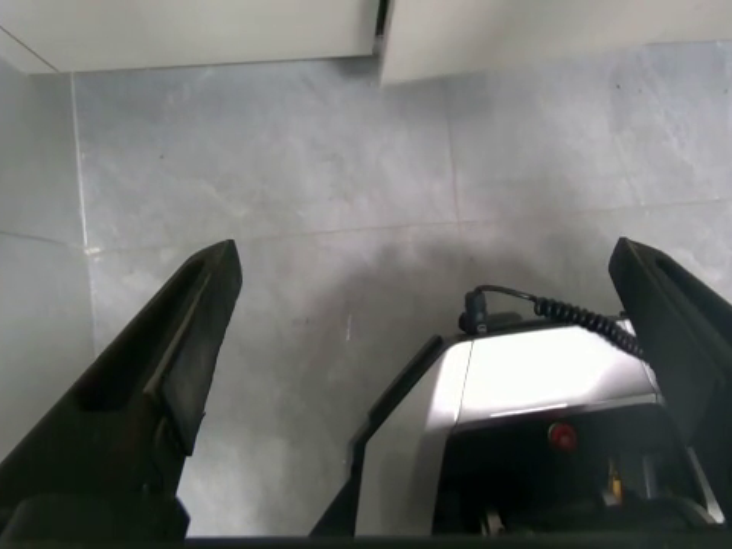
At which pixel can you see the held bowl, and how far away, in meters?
not in view
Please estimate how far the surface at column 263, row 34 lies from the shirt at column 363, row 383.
not visible
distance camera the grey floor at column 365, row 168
approximately 0.793 m
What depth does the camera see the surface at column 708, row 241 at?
approximately 0.818 m
